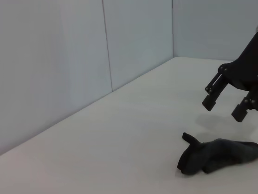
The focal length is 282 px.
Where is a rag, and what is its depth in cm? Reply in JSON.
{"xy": [218, 155], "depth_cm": 44.1}
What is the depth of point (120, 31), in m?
0.764
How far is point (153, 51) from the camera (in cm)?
93.4
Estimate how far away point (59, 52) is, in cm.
59.7
